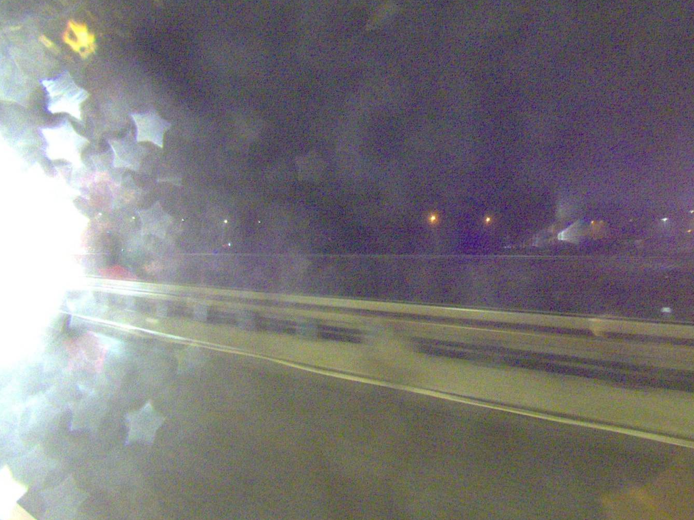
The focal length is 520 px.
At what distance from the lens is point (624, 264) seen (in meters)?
7.50

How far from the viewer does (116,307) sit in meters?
11.9

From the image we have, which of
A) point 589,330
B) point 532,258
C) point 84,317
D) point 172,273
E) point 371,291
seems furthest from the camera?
point 172,273

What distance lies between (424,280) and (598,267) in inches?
112

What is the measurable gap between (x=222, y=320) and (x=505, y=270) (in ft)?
16.6

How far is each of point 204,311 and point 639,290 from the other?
6.78m

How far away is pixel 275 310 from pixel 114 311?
18.6 ft

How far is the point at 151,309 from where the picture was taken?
11.4 m

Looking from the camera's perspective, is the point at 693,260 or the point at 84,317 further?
the point at 84,317

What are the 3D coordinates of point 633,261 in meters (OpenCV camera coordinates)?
(3.90, 0.00, 7.49)

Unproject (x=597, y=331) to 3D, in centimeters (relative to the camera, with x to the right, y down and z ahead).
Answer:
(226, 63, 499)

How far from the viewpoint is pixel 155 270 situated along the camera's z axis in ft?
51.3

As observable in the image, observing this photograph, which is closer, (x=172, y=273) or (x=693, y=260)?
(x=693, y=260)

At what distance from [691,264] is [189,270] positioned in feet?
37.7

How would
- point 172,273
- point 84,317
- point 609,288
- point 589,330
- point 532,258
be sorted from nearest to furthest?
point 589,330 < point 609,288 < point 532,258 < point 84,317 < point 172,273

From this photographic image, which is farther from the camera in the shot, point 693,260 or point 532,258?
point 532,258

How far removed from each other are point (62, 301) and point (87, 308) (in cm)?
226

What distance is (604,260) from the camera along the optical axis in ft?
25.5

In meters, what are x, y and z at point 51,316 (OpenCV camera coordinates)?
(-6.70, 1.25, 11.27)

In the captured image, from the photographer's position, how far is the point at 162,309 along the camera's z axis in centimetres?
999

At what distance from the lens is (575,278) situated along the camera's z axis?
7948mm

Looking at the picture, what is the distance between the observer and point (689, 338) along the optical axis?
15.2ft

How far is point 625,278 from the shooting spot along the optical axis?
758cm
